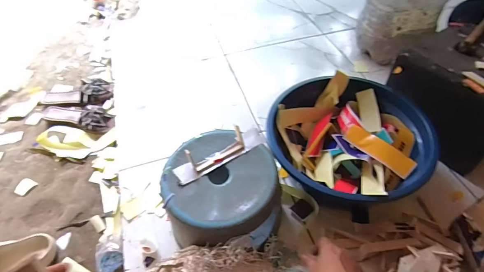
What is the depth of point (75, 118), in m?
1.03
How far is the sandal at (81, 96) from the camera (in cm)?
112.4
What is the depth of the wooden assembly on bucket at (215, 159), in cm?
61.7
